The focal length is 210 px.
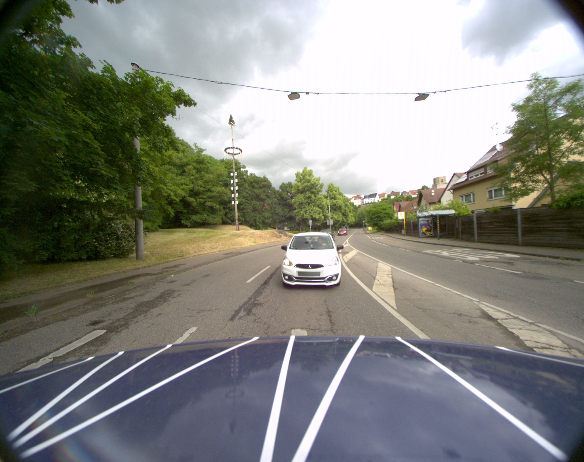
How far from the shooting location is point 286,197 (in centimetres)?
6117

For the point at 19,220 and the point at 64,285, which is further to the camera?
the point at 64,285

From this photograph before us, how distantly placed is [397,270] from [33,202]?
484 inches

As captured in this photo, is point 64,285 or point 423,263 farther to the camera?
point 423,263

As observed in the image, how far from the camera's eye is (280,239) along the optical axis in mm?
28530

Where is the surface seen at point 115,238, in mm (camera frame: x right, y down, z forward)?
(-9118, 247, 10499)

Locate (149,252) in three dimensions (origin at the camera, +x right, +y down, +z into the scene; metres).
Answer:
(-9.10, 1.19, 12.99)

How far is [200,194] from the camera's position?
41479mm

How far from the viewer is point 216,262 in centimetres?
1094

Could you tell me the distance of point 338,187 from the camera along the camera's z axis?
69.2 metres

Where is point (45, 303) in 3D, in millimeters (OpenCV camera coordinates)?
(-6173, 1740, 5117)

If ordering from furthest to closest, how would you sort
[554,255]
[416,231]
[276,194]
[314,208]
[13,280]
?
[276,194] → [314,208] → [416,231] → [554,255] → [13,280]

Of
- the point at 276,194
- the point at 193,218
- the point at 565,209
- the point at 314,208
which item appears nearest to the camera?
the point at 565,209

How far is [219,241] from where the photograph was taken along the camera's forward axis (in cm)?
2030

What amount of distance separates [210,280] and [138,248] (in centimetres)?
540

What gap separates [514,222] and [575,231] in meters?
2.74

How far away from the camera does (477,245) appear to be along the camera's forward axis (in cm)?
1357

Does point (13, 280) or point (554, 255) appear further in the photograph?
point (554, 255)

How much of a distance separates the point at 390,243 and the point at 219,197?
36.1 m

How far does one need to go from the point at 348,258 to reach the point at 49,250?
11.9 meters

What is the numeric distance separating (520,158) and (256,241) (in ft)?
70.2

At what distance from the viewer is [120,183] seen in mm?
6822

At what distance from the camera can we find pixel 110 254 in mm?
10210
